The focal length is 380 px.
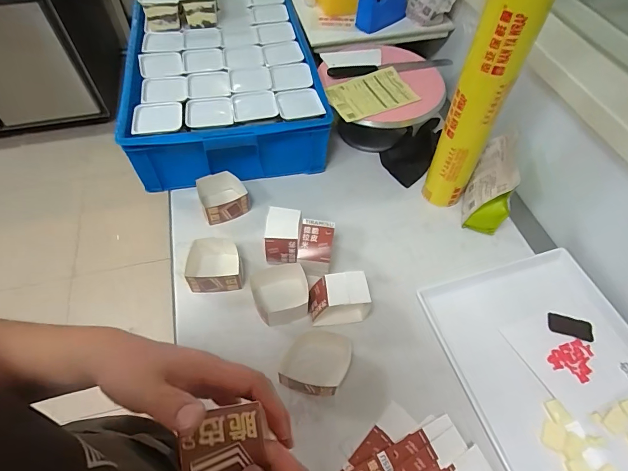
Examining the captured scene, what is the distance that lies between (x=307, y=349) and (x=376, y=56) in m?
0.681

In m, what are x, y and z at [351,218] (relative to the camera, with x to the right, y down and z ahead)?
(0.079, -0.035, 0.793)

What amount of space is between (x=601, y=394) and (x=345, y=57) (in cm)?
82.5

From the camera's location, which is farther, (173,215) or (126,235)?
(126,235)

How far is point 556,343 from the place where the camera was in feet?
2.113

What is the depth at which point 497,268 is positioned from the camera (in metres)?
0.722

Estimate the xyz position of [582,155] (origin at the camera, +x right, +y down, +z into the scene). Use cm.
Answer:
(51.9, -15.5, 72.4)

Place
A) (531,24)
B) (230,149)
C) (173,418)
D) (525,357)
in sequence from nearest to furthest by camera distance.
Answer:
(173,418)
(531,24)
(525,357)
(230,149)

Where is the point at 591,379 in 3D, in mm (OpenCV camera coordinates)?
(451, 234, 609)

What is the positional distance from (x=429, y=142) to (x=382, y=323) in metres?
0.483

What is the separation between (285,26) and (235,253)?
595mm

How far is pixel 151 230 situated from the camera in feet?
6.710

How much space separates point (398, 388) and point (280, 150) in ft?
1.670

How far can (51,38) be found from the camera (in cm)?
180.2

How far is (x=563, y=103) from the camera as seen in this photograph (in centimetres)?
69.8

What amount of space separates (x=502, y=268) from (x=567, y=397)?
0.236 m

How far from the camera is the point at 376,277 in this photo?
0.716m

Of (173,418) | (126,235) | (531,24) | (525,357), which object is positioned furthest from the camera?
(126,235)

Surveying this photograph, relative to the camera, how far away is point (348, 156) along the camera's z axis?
90.4cm

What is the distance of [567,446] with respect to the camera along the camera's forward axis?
0.551 metres

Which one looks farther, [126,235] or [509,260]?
[126,235]

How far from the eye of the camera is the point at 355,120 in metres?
0.769

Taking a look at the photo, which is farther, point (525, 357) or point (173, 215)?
point (173, 215)
